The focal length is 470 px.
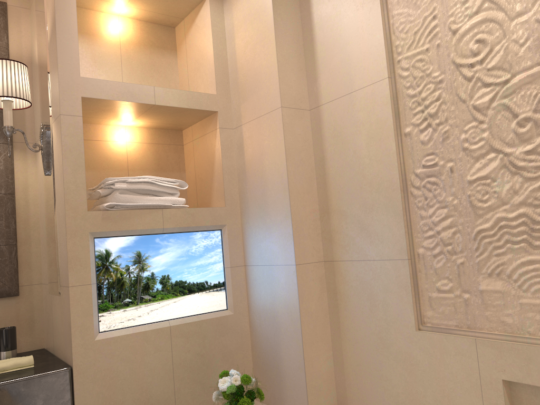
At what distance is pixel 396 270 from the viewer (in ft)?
5.37

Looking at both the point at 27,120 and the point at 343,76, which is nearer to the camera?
the point at 343,76

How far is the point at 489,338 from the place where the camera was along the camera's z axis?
138cm

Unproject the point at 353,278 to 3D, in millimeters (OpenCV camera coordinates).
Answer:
(320, 292, 1803)

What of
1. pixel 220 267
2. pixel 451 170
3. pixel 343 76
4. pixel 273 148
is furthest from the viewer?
pixel 220 267

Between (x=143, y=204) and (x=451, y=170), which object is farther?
(x=143, y=204)

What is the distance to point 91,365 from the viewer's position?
1.71m

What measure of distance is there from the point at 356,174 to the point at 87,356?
1.20m

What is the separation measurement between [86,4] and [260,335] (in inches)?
68.1

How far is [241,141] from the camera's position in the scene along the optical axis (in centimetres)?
214

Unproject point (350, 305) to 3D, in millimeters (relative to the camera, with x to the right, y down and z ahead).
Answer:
(314, 398, 1815)

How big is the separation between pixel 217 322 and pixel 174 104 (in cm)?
97

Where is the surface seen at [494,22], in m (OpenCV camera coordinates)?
(0.65, -0.53, 1.36)

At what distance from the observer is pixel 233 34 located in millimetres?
2179

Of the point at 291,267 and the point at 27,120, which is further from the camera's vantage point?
the point at 27,120

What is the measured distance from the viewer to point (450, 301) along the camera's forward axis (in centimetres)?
150

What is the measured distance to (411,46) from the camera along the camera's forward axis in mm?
1596

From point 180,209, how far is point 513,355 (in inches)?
52.1

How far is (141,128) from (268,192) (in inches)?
31.1

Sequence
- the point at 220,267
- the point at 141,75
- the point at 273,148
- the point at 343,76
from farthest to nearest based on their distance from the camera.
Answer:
the point at 141,75, the point at 220,267, the point at 273,148, the point at 343,76

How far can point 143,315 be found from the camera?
1.86 m

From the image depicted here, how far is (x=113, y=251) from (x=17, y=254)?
0.54 metres

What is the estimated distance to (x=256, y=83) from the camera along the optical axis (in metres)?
2.04
